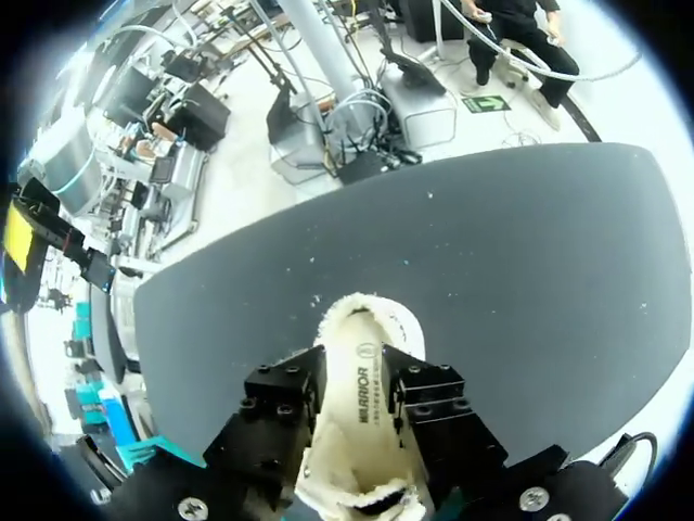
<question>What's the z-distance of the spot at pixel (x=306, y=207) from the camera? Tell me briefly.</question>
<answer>9.1 in or so.</answer>
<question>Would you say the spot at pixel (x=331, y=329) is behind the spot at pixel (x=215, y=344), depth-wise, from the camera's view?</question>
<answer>no</answer>
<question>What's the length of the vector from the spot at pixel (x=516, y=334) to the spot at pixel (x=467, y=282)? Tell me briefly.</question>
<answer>About 2.5 in apart.</answer>
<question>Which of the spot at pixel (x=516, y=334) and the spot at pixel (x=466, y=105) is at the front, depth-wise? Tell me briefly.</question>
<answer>That would be the spot at pixel (x=516, y=334).</answer>
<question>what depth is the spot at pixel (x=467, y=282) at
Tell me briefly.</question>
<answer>It's about 6.8 in away.</answer>
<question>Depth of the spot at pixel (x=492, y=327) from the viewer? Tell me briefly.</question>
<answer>Roughly 6.3 in.</answer>
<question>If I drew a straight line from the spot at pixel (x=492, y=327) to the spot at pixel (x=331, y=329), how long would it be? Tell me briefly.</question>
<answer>It's about 5.1 in.</answer>
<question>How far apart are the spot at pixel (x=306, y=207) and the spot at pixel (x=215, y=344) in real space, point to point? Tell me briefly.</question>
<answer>Around 8.3 in.</answer>
